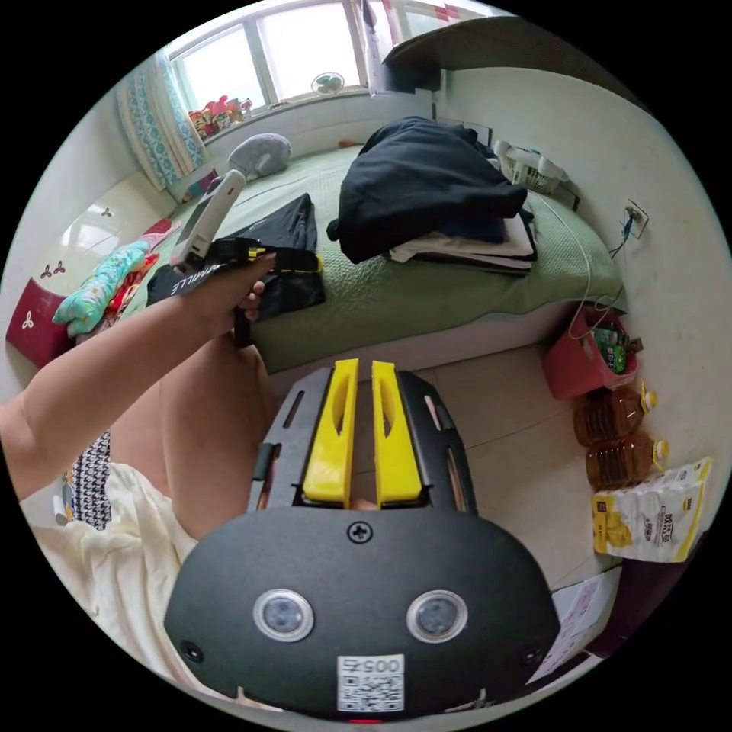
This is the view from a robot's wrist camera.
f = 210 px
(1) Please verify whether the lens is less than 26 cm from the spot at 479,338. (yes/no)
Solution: No
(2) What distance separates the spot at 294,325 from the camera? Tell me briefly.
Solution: Around 38.0 cm.
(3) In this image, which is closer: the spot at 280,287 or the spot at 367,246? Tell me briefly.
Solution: The closer one is the spot at 367,246.
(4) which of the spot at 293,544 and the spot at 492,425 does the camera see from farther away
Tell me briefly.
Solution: The spot at 492,425 is further away.
